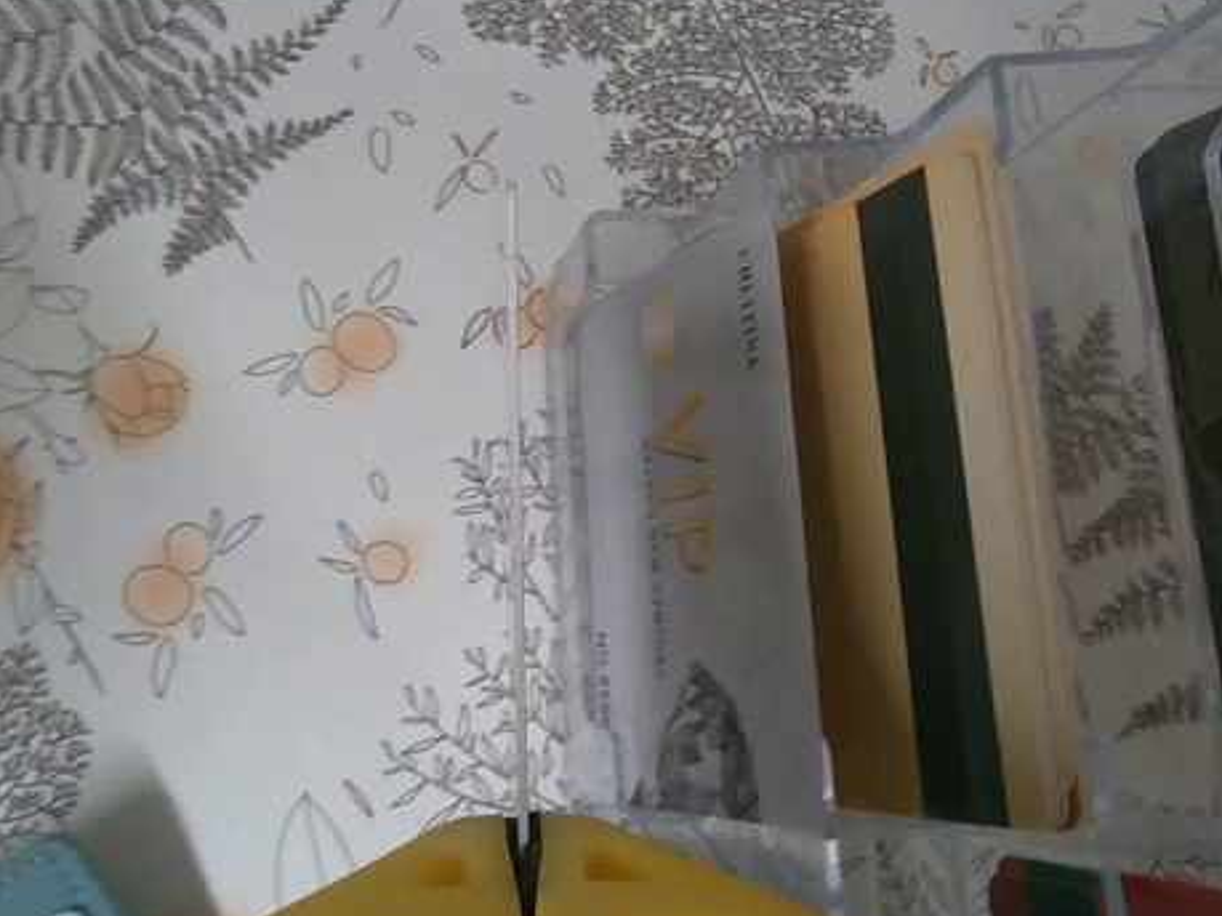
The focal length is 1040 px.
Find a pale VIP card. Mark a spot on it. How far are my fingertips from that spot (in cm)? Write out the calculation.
Where the fingertips would meet: pixel (524, 871), depth ≈ 9.3 cm
Pale VIP card: pixel (701, 690), depth ≈ 15.3 cm
Ahead = object depth - fingertip depth = 15.3 - 9.3 = 6.0 cm
Right of the fingertips ≈ 2.7 cm
Down from the fingertips ≈ -0.4 cm
Distance = √(ahead² + right² + down²) = √(6.0² + 2.7² + (-0.4)²) = 6.6 cm
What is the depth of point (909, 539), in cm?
13.7
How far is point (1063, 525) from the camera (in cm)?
19.9
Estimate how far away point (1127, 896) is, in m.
0.120
